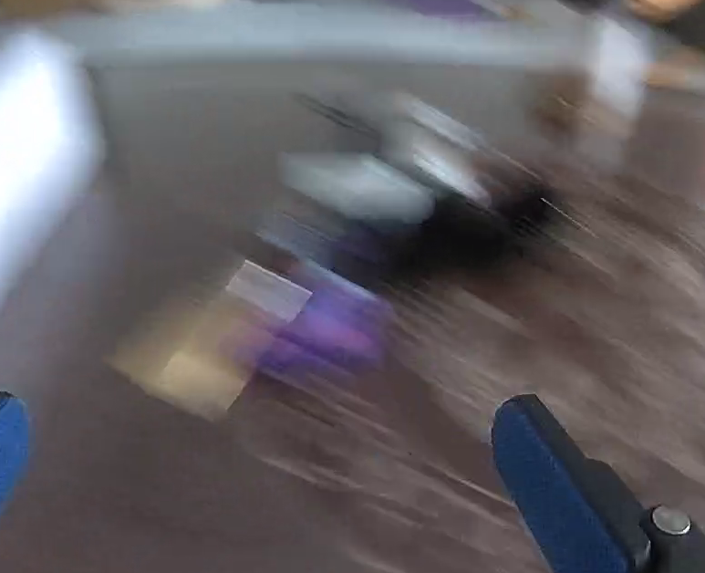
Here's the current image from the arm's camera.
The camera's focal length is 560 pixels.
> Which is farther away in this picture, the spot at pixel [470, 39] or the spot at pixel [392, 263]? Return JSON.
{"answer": "spot at pixel [470, 39]"}
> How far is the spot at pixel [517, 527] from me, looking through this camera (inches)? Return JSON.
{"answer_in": 8.3}
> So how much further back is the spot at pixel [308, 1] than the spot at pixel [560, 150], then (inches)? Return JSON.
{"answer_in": 72.8}
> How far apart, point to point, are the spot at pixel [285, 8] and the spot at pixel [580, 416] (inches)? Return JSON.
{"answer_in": 92.1}
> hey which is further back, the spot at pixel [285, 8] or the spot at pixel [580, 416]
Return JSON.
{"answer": "spot at pixel [285, 8]"}
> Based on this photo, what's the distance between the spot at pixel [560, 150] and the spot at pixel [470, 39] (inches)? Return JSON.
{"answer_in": 69.4}
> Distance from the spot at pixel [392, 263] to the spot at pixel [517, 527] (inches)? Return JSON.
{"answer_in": 5.8}
